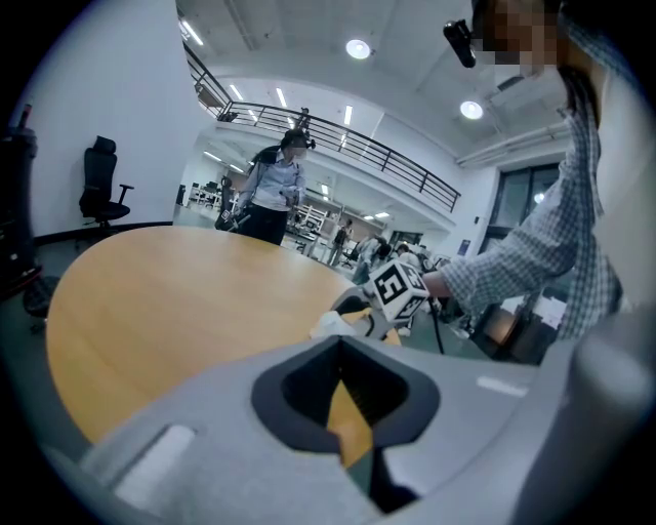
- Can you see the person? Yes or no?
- yes
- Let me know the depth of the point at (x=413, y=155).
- roughly 3.35 m
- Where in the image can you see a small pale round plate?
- I can't tell, because I don't see any small pale round plate.
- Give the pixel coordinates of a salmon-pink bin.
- I don't see a salmon-pink bin.
